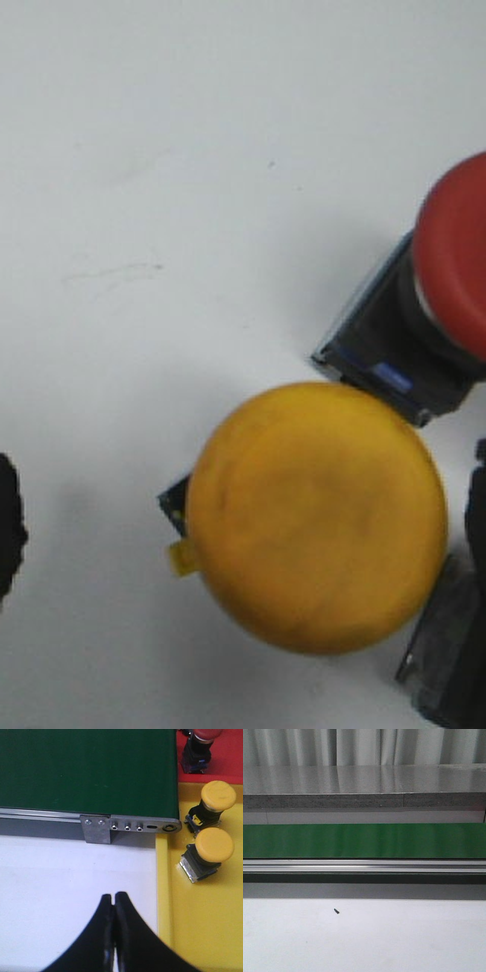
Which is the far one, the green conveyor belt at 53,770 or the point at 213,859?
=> green conveyor belt at 53,770
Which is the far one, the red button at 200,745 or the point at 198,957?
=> red button at 200,745
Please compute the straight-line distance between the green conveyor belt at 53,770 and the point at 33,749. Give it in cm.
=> 4.2
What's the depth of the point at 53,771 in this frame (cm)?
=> 29.5
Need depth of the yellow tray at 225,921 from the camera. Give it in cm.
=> 29.8
